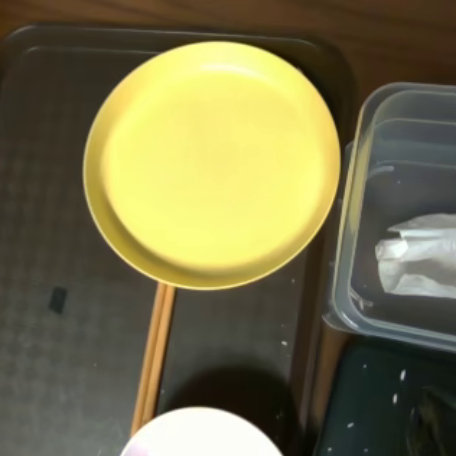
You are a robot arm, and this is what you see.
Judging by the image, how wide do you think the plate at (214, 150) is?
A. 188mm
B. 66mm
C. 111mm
A
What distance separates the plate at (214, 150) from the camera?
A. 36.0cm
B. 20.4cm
A
